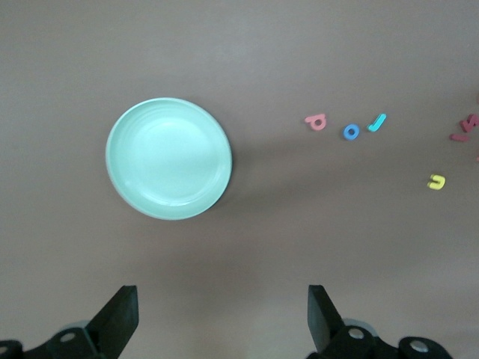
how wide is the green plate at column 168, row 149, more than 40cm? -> no
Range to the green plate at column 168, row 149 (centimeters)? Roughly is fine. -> 48cm
